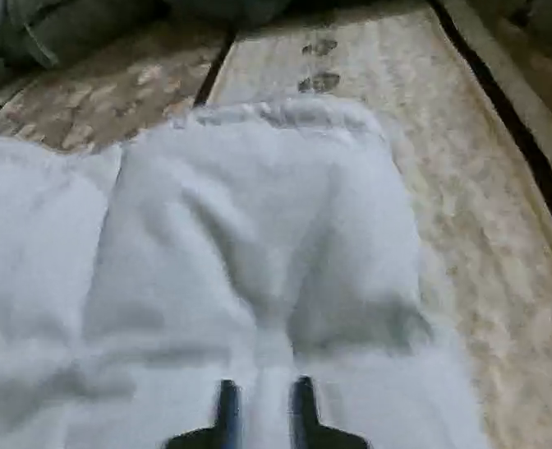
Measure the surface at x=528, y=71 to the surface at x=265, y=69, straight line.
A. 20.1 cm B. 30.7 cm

B

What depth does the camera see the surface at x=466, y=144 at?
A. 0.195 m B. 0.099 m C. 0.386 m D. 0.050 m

C

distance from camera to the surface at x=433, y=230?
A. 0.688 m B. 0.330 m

B

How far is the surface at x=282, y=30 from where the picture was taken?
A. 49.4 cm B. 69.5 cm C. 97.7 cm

B

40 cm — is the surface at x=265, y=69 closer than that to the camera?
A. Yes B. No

B

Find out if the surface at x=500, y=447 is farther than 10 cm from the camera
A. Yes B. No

A

